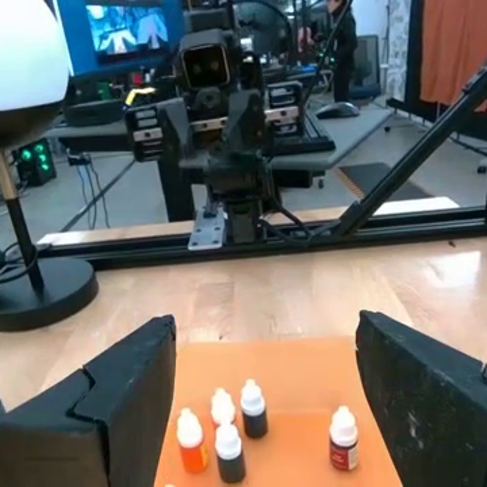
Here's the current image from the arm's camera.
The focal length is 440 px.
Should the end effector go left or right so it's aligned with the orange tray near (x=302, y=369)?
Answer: right
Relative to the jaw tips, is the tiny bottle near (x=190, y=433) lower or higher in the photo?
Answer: lower
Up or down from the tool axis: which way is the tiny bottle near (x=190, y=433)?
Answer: down
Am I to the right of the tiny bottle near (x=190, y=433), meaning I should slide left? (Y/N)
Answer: Y
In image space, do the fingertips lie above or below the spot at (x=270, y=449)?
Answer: above
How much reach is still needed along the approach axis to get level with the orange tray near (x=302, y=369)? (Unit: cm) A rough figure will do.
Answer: 19 cm
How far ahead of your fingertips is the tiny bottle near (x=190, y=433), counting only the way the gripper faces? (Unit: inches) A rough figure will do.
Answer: 6 in
